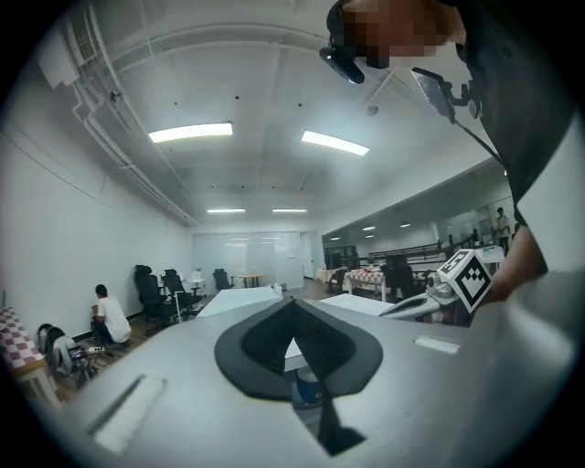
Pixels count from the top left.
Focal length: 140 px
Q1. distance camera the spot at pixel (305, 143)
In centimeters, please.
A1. About 298.3 centimeters.

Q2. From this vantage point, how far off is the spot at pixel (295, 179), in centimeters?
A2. About 457.5 centimeters.

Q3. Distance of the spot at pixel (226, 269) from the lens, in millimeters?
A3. About 4948 millimeters.

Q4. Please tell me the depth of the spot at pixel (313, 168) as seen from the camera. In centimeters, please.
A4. About 402.4 centimeters.

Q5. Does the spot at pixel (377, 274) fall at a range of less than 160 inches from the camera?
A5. Yes.

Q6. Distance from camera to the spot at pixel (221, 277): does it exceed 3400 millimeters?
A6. Yes.

